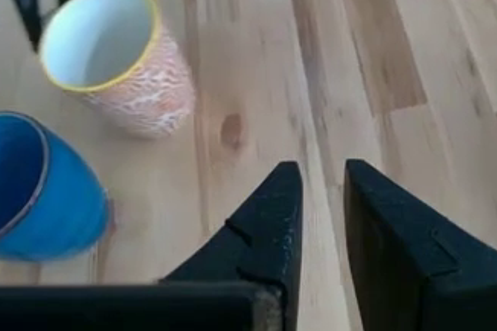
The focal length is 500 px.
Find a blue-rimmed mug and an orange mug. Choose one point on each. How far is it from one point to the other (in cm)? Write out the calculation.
Blue-rimmed mug: at (11, 194), depth ~ 35.3 cm
Orange mug: at (112, 58), depth ~ 36.6 cm
Gap across the image ~ 12.0 cm
Depth gap = 36.6 - 35.3 = 1.3 cm
Total distance = sqrt(gap across the image**2 + depth gap**2) = sqrt(12.0**2 + 1.3**2) = 12.1 cm
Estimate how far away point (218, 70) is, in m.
0.423
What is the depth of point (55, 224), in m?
0.305
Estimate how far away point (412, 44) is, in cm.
39.9
